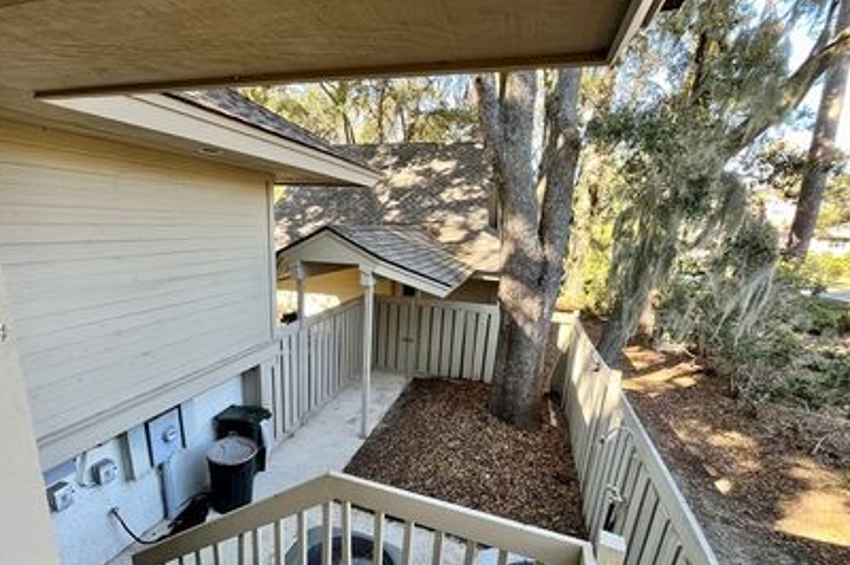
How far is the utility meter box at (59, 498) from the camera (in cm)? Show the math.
Edges: (61, 481), (61, 512)
True size ≈ 25.0 cm
Size in pixels = 512 - 481 = 31 px
Focal length ≈ 460 px
Distance from the camera = focal length * true size / size in pixels = 460 * 25.0 / 31 = 371.0 cm
